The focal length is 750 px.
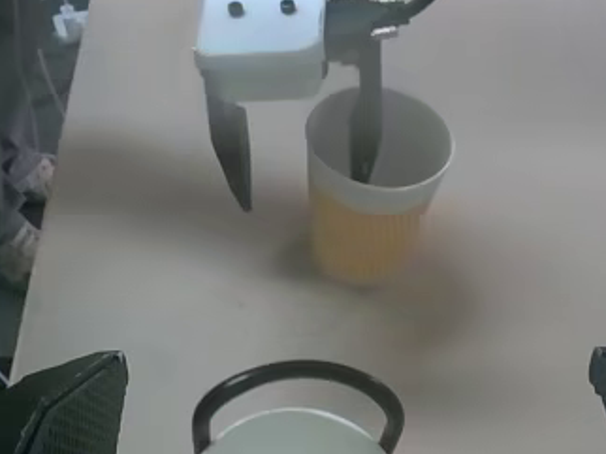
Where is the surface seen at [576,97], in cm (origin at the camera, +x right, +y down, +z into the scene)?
(18.9, -8.9, 52.8)

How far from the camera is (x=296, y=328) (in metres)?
0.384

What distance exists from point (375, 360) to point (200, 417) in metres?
0.141

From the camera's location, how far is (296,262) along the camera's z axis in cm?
41.3

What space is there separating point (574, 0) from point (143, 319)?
430 millimetres

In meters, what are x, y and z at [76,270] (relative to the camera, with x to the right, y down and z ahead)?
(-0.122, 0.024, 0.398)

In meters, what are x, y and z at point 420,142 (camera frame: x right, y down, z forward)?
(0.060, -0.043, 0.389)

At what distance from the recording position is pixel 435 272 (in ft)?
1.361

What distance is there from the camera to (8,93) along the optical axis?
1028mm

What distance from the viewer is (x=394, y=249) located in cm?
38.8

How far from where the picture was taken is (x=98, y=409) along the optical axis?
8.9 centimetres

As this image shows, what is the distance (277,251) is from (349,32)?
146mm

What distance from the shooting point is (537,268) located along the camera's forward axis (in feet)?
1.386

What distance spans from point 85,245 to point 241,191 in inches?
3.85

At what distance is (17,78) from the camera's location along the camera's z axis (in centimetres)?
103.0

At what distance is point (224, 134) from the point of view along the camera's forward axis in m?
0.354

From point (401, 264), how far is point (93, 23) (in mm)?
290
